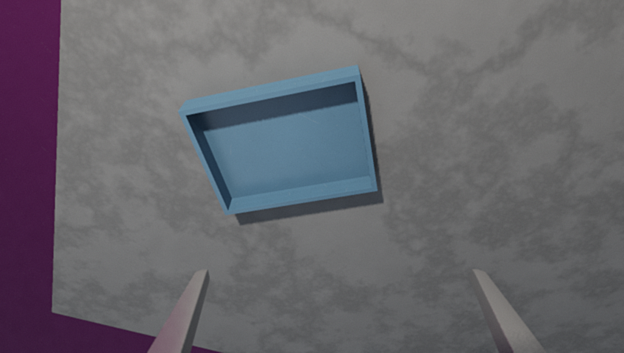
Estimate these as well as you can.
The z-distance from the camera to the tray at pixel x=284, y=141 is 362 millimeters.
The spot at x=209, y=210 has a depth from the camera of 417 millimeters.
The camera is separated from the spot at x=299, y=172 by 382 millimeters.
